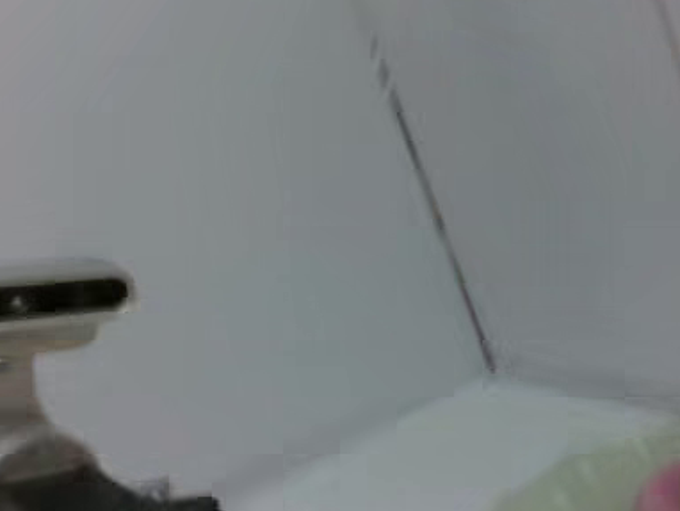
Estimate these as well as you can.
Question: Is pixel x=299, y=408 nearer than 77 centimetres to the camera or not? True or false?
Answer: false

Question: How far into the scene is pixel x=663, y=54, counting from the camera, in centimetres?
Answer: approx. 67.8 centimetres

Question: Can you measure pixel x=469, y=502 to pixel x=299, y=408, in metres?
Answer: approx. 0.267 metres

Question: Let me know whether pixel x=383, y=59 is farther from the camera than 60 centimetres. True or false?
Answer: true

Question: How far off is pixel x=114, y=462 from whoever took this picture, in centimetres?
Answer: approx. 99.3 centimetres

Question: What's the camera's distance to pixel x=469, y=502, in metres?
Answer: approx. 0.818 metres

